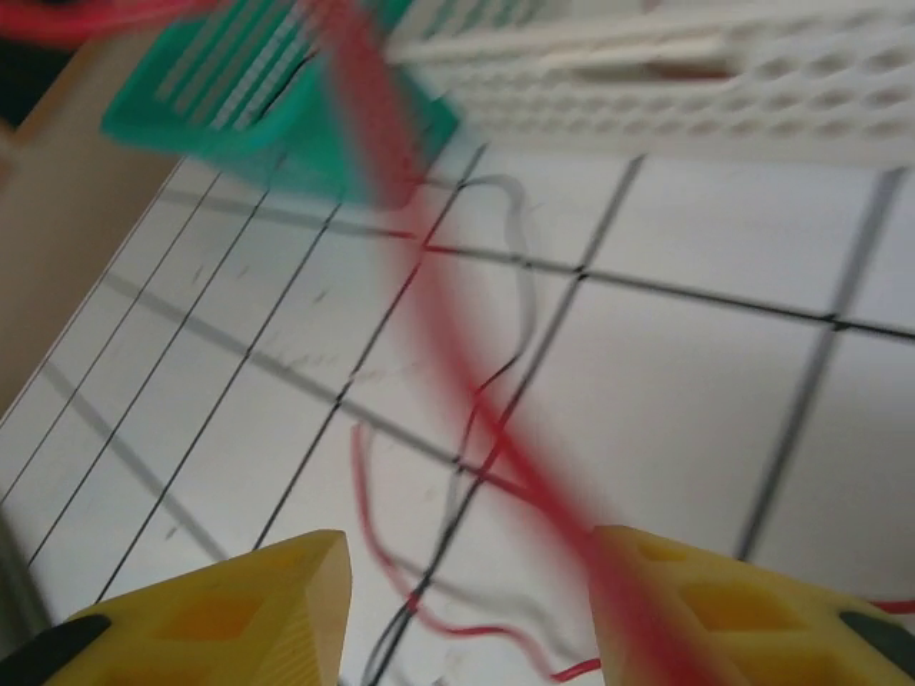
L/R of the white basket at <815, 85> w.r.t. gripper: right
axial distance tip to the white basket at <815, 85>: 12.9 centimetres
